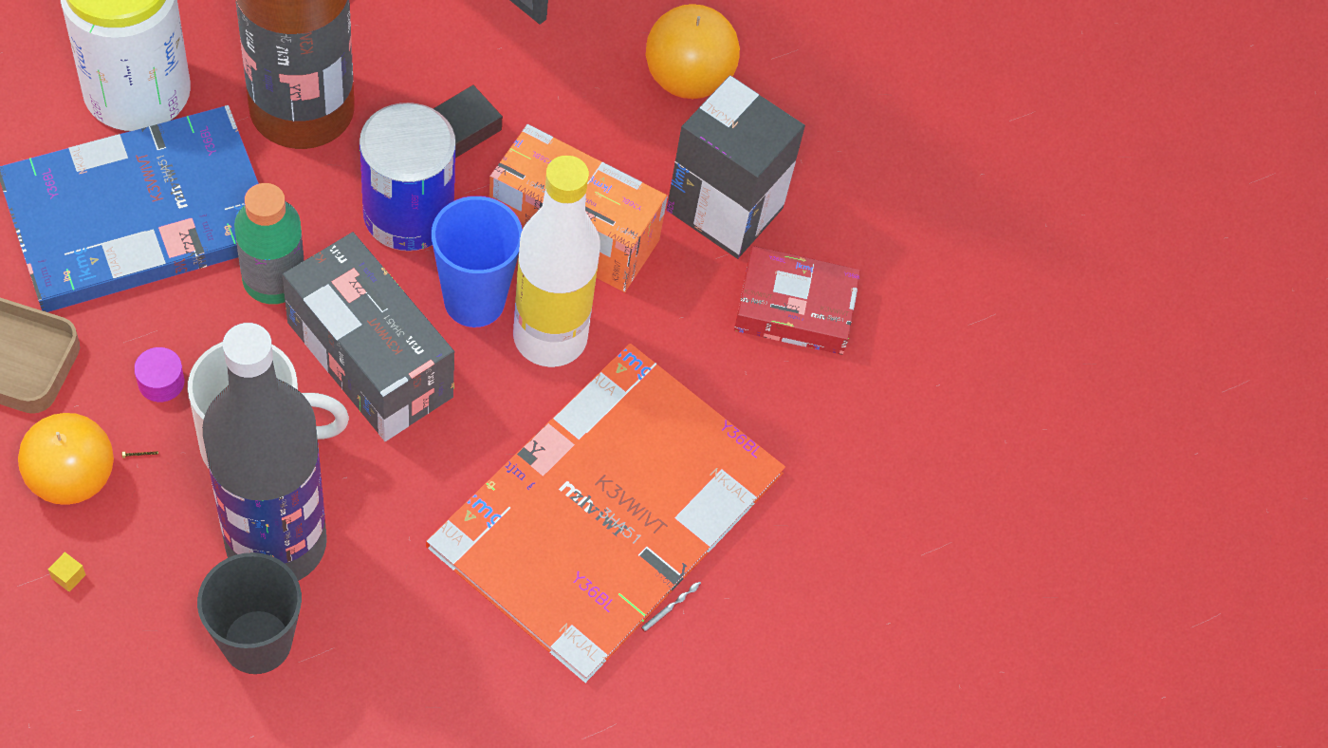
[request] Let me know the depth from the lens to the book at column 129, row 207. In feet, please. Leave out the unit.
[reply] 5.6
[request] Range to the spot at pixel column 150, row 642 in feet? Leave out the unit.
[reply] 5.1
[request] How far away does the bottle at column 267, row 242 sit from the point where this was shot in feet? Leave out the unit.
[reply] 5.3
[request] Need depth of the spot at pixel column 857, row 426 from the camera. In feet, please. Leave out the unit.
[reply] 5.6
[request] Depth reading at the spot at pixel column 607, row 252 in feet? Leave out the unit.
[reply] 5.6
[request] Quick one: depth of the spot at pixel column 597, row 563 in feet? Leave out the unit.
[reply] 5.3
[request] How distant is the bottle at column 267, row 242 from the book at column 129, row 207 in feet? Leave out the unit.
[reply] 0.5
